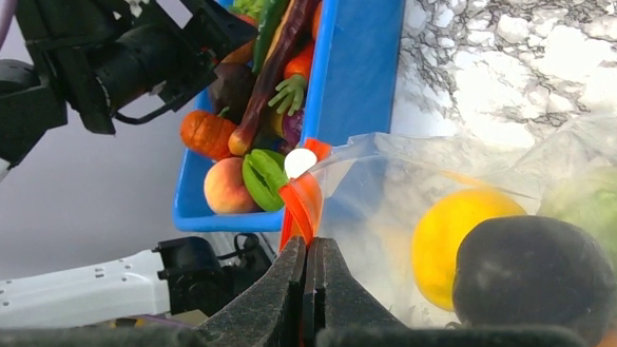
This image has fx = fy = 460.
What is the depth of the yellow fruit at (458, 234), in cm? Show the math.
Physical size ≈ 6.9 cm
Edge pixels: (419, 287), (493, 189)
Size in the image = √((493 - 419)² + (287 - 189)²) = 123 px
Depth = focal length × physical size / size in the image = 460 × 6.9 / 123 = 25.8 cm
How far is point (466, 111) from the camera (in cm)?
43.4
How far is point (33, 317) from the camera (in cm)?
44.8
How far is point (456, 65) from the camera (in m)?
0.457
